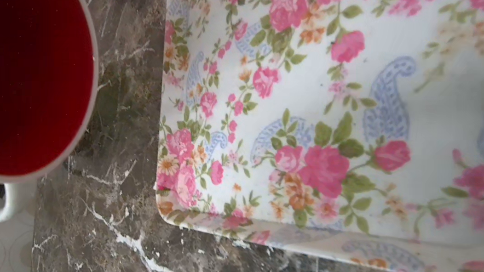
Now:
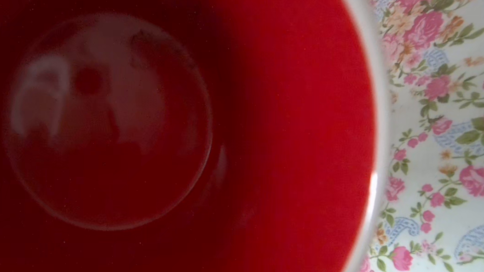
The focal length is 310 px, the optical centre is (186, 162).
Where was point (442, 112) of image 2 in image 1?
[241, 15]
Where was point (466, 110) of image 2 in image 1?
[257, 9]
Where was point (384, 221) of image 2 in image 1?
[204, 139]
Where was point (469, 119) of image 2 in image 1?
[258, 19]
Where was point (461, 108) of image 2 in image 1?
[253, 8]
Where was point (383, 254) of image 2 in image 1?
[204, 172]
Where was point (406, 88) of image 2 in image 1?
out of view
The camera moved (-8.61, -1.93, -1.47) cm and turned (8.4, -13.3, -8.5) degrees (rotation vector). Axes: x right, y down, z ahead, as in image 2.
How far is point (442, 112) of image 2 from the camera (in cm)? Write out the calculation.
Same point in image 1: (241, 15)
Lens distortion: small, but non-square pixels can throw off triangulation
Estimated depth ≈ 22.1 cm
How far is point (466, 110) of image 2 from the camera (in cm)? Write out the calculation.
Same point in image 1: (257, 9)
Lens distortion: small, but non-square pixels can throw off triangulation
Estimated depth ≈ 20.8 cm
